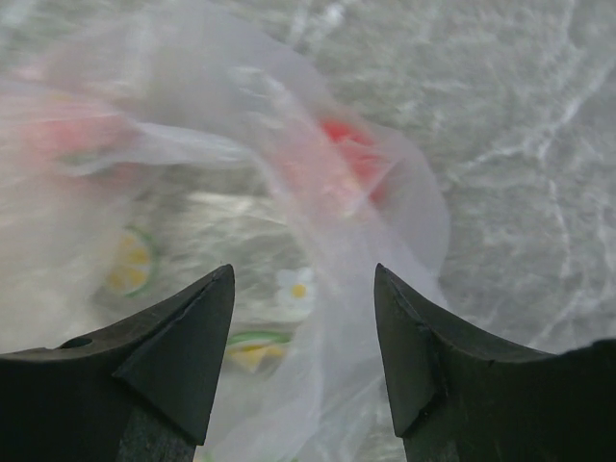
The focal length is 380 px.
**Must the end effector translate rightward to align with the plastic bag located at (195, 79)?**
no

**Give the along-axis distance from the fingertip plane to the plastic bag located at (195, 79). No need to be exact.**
The forward offset of the plastic bag located at (195, 79) from the gripper's fingertips along the gripper's pointing direction is 23 centimetres.

